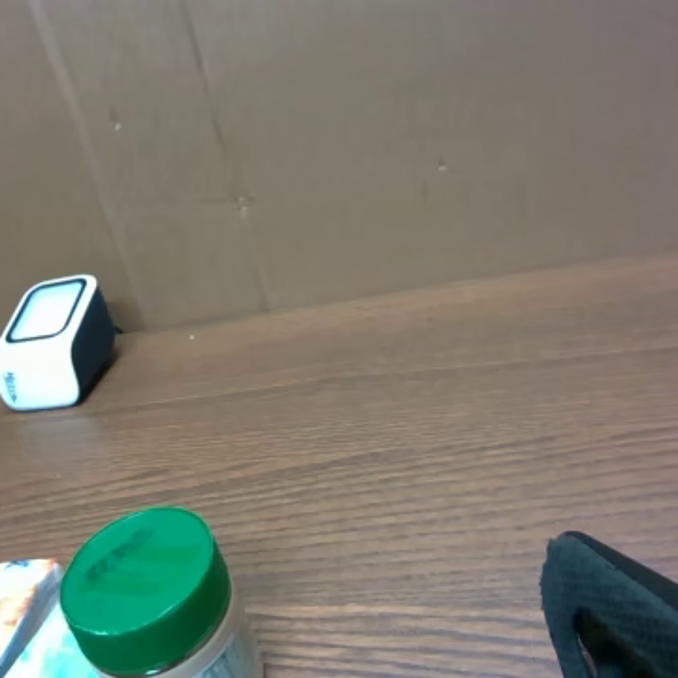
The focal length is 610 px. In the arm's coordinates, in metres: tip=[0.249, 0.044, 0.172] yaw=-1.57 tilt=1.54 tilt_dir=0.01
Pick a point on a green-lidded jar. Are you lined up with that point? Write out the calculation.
Green-lidded jar: at (151, 605)
Spot straight below the gripper: below the picture
Offset right in the picture ~ -0.066 m
Offset up in the picture ~ 0.090 m
Picture right, in the arm's axes = (cos(yaw), sin(yaw)) = (cos(-1.57), sin(-1.57)) = (0.001, -1.000)
Picture up, in the arm's axes = (-sin(yaw), cos(yaw)) = (1.000, 0.001)
Move = offset right * picture right + offset up * picture up = -0.066 * (0.001, -1.000) + 0.090 * (1.000, 0.001) = (0.090, 0.066) m
New position = tip + move = (0.249, 0.044) + (0.090, 0.066) = (0.339, 0.110) m
Length of the move = sqrt(0.090**2 + 0.066**2) = 0.112 m
Lined up (within 0.02 m)? 0.112 >= 0.02, so no
